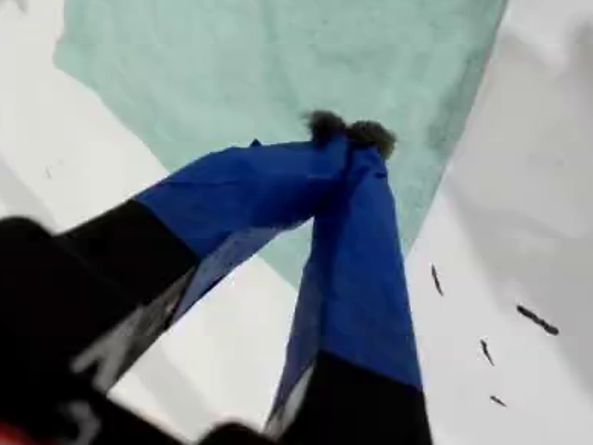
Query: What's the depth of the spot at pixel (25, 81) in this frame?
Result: 502mm
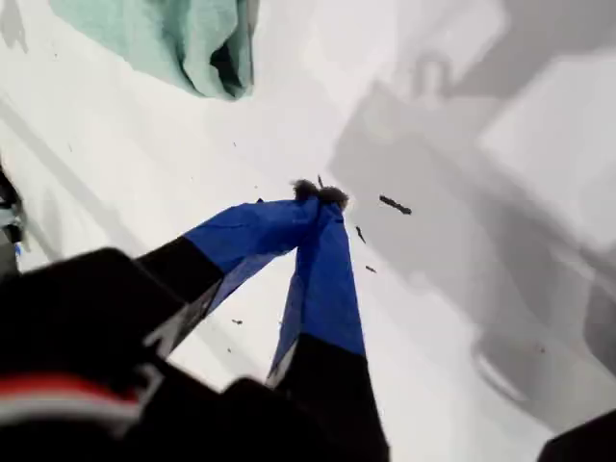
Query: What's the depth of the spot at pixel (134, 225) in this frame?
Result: 384mm
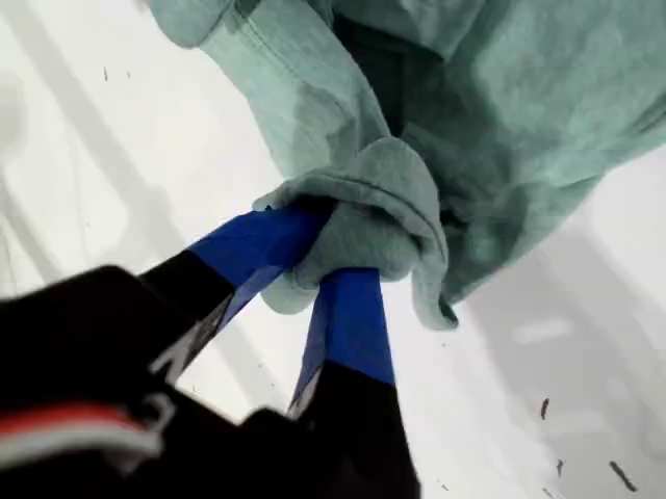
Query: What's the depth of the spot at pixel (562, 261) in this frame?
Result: 202mm
